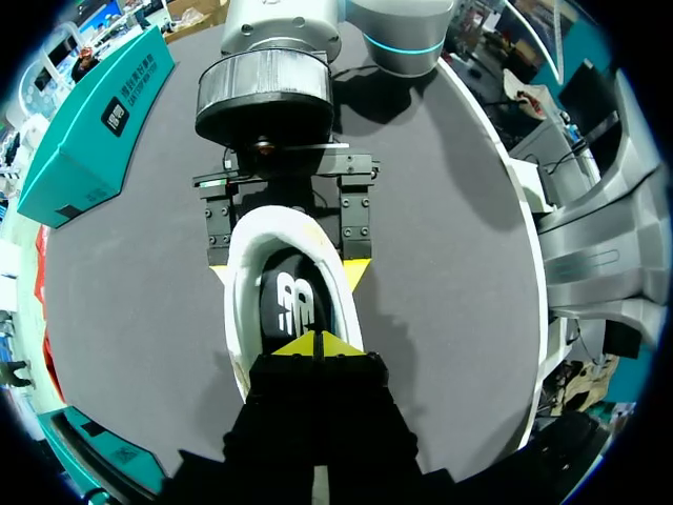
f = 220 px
- What's the distance to the dark insole seen at [290, 309] from the camera position?
- 0.155 m
- Measure the spot at pixel [318, 242] to the spot at pixel [253, 160], straight line.
- 0.080 m
- Estimate the distance that separates the dark insole seen at [290, 309] and the spot at pixel [177, 402].
- 0.200 m
- Please report the distance between the lens and the spot at pixel [225, 149].
- 0.233 m
- I'd like the distance from the camera to the spot at pixel [419, 298].
- 0.213 m
- Can you tell me which is farther away, the spot at pixel [318, 242] or the spot at pixel [414, 386]?
- The spot at pixel [414, 386]
